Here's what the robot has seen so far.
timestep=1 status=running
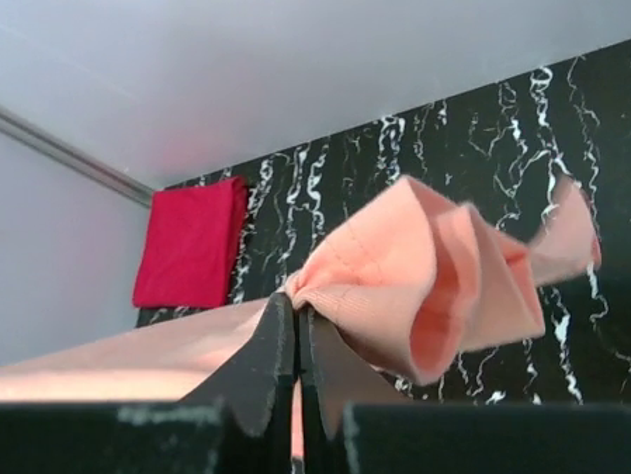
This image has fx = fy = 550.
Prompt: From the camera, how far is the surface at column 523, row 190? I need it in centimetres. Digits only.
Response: 66.6

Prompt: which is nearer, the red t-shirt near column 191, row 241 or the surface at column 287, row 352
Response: surface at column 287, row 352

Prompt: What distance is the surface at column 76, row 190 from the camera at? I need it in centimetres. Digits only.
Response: 99.0

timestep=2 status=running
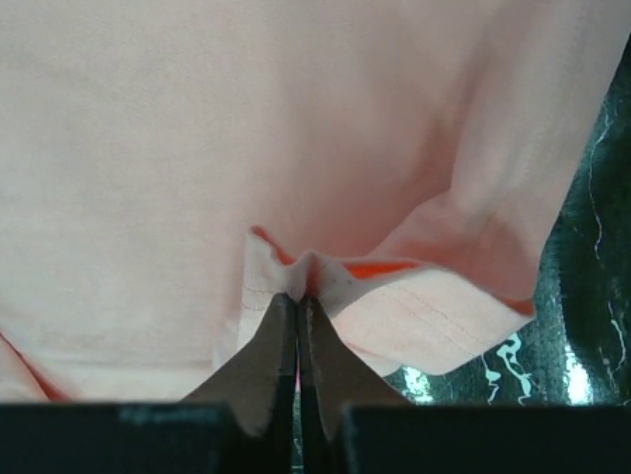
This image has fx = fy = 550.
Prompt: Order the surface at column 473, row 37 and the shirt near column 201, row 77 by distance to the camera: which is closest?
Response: surface at column 473, row 37

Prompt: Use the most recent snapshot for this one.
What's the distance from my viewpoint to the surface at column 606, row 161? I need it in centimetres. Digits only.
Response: 18.5

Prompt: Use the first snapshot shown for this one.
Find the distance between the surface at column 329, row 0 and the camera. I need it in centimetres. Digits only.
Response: 63.4

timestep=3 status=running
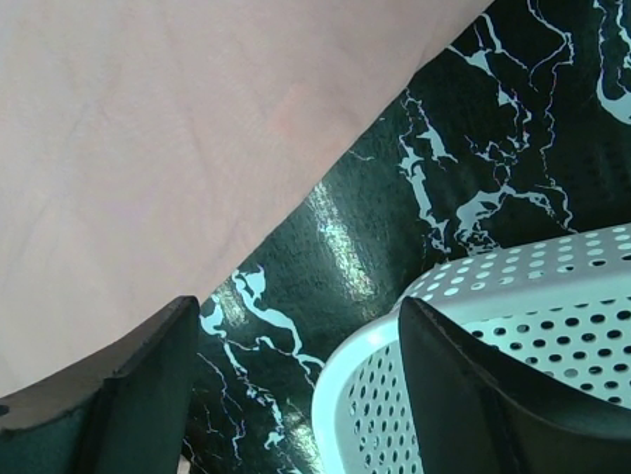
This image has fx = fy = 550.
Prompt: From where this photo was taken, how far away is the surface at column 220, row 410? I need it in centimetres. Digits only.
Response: 39.5

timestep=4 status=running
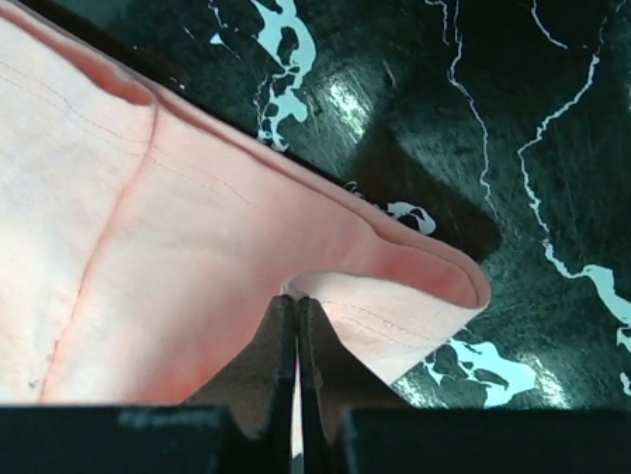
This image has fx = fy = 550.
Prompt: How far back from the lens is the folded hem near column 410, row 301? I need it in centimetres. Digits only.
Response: 18.7

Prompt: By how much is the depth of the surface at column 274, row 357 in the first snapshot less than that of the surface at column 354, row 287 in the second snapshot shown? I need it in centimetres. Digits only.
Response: 5.6

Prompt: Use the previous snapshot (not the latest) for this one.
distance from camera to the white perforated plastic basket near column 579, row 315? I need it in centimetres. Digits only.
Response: 27.9

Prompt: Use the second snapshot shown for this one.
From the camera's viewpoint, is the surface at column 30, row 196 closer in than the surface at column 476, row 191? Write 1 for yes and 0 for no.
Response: 0

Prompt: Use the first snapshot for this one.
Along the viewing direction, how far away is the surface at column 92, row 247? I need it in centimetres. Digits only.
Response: 99.6

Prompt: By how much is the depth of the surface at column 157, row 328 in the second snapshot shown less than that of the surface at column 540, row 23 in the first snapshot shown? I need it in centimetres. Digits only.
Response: 33.5

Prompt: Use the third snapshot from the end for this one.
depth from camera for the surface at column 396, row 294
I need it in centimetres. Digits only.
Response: 18.5

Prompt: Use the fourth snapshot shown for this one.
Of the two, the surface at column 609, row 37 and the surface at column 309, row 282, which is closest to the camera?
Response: surface at column 609, row 37

